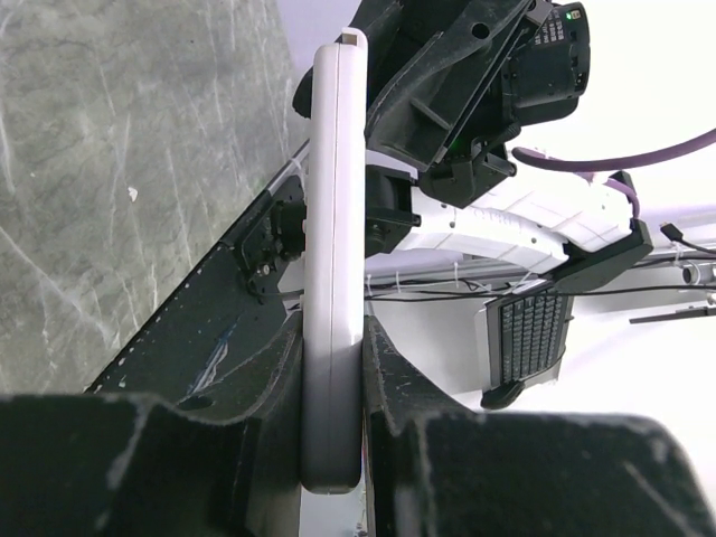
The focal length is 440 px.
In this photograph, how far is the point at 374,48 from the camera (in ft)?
0.62

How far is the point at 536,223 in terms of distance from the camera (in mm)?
442

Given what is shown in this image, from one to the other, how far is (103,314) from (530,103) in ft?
0.98

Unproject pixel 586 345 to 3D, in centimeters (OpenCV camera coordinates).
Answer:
(49.8, 16.0, 94.1)

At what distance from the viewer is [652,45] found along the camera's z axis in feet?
1.99

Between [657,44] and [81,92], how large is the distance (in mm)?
714

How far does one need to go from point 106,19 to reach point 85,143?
0.306 feet

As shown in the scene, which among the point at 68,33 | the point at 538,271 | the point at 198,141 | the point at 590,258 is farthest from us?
the point at 538,271

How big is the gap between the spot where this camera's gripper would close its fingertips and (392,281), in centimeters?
67.6

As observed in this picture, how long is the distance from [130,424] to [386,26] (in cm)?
19.9

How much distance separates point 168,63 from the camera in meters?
0.34

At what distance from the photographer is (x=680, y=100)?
64.8 centimetres

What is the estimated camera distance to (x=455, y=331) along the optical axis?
3.255 feet

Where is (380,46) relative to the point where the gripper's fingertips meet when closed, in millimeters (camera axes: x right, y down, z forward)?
(17, -119, 46)

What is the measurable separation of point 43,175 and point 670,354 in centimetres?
110.3

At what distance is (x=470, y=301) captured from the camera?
921mm

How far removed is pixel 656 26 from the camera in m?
0.59

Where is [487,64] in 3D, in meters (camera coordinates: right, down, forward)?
(0.061, -0.097, 0.204)

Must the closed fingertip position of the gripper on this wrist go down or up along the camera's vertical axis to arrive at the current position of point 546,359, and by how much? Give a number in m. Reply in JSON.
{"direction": "down", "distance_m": 0.165}

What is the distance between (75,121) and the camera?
0.25 meters

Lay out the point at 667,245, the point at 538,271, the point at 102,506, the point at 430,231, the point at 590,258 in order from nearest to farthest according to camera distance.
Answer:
the point at 102,506 → the point at 430,231 → the point at 590,258 → the point at 538,271 → the point at 667,245

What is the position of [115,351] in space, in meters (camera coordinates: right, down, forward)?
(-0.144, 0.048, 0.259)

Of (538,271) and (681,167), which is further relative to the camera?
(681,167)

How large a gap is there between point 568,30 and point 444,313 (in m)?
0.75

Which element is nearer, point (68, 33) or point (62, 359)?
point (62, 359)

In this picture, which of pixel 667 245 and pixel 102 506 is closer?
pixel 102 506

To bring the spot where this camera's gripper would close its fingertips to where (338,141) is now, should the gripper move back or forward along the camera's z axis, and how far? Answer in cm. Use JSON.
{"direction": "back", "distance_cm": 2.4}
